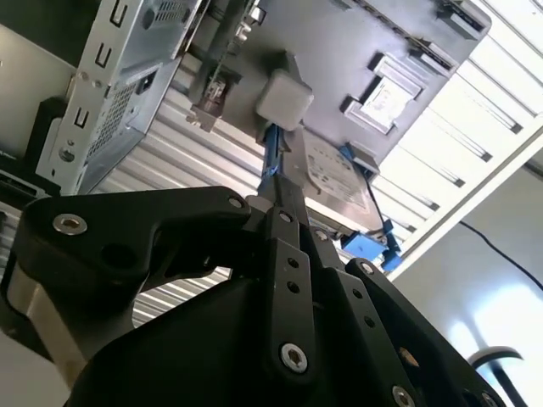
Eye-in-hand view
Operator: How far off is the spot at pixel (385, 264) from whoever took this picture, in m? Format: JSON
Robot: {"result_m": 0.247}
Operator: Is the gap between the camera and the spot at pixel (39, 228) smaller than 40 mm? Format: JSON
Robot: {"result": false}
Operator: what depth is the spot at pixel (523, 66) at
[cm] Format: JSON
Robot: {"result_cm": 32.6}
